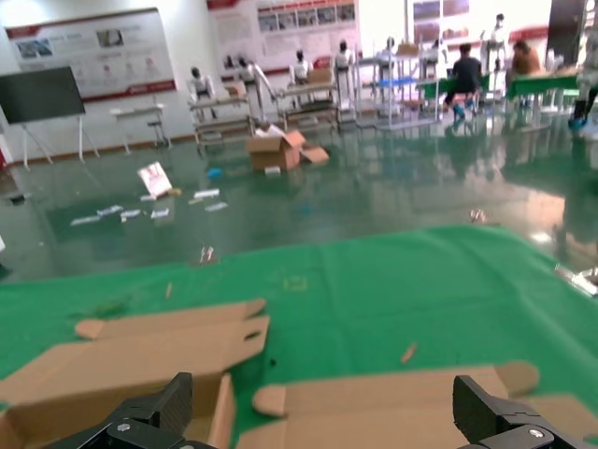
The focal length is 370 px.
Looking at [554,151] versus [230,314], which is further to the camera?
[554,151]

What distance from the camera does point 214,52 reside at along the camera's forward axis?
652.0 cm

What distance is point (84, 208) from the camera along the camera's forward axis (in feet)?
13.46

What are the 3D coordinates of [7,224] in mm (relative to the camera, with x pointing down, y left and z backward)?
(-20, 3126, -3847)

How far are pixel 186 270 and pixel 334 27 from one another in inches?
273.22

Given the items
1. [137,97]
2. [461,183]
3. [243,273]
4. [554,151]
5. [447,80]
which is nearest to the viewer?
[243,273]

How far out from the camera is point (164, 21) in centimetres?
621.5

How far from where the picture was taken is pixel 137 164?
573.4cm

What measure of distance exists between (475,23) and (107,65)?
260.76 inches

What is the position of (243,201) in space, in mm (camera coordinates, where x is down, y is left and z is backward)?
(-262, 596, -3800)

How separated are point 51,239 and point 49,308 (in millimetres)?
3186

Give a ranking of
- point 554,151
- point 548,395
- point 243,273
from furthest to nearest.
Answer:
point 554,151 > point 243,273 > point 548,395

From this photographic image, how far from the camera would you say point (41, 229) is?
11.856 ft

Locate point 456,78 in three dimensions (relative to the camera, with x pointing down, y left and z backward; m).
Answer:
(-2.464, -2.575, -6.022)

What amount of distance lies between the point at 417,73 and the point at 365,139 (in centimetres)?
186.4

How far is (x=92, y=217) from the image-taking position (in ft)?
12.39

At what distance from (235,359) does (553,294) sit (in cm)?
45.8

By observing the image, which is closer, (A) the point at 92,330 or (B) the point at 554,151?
(A) the point at 92,330

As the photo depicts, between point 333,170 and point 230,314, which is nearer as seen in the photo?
point 230,314

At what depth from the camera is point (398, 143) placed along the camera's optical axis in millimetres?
5501

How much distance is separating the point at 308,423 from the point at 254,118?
6881 millimetres

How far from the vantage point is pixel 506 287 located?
1.826ft

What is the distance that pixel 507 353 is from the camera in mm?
437
